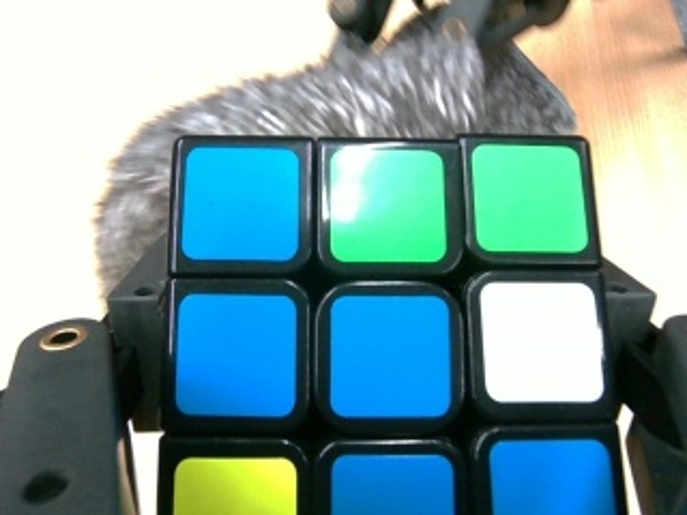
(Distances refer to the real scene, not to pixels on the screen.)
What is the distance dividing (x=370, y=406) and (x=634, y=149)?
21.9cm

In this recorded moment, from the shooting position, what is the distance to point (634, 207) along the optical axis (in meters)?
0.21

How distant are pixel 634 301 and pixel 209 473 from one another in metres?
0.07

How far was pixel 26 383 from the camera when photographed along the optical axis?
2.38 inches

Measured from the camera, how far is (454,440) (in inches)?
2.91

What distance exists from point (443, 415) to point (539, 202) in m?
0.04

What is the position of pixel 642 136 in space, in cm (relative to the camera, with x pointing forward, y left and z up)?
(23.0, -14.6, 5.9)

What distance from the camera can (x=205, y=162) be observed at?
0.251 feet

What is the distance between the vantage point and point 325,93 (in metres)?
0.11

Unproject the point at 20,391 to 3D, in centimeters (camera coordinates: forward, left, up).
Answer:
(5.9, 4.2, -1.8)

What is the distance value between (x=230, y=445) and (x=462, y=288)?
0.04 meters

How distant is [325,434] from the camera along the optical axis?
7.4 centimetres

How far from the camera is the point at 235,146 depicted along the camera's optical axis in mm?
77

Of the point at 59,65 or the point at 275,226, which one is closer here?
the point at 275,226

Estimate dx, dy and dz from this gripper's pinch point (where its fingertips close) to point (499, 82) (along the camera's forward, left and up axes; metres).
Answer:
(0.027, -0.040, 0.054)

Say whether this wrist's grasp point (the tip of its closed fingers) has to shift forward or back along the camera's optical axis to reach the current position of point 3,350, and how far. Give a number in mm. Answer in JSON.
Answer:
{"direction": "forward", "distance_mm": 110}

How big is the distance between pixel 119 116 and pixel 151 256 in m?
0.27

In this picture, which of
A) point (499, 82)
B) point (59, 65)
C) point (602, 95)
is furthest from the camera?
point (59, 65)

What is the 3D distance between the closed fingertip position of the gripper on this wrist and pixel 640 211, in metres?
0.16

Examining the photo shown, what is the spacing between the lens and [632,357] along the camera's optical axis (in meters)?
0.07

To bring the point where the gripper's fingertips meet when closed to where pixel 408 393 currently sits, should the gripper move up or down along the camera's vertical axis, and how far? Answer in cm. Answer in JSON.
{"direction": "down", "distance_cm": 1.9}

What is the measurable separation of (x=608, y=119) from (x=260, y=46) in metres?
0.22

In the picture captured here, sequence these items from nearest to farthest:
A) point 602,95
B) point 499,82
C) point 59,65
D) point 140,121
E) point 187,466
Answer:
point 187,466, point 499,82, point 602,95, point 140,121, point 59,65

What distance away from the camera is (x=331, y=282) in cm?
7.6

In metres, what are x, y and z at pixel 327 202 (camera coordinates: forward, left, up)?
(0.076, 0.003, 0.009)

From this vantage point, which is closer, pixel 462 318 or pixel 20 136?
pixel 462 318

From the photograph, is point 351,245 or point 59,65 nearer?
point 351,245
